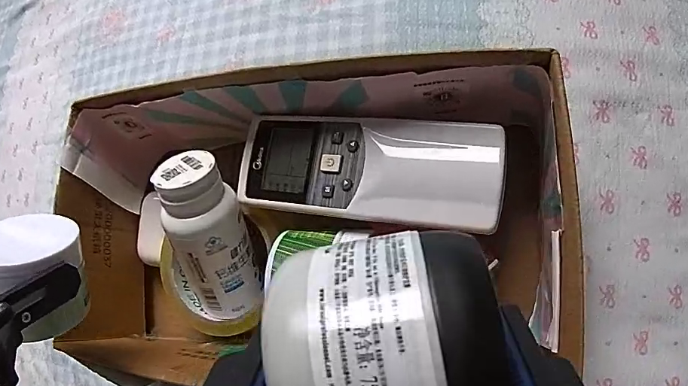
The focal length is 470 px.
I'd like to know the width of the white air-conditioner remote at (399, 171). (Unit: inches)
2.2 inches.
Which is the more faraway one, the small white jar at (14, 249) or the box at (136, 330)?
The box.
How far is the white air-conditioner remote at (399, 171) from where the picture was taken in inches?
9.8 inches.
